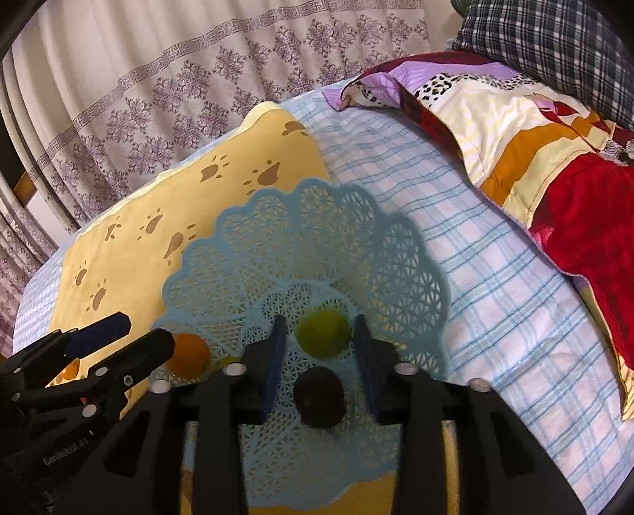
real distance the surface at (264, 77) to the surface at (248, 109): 4.9 inches
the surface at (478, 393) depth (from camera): 2.4 inches
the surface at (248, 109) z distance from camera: 27.1 inches
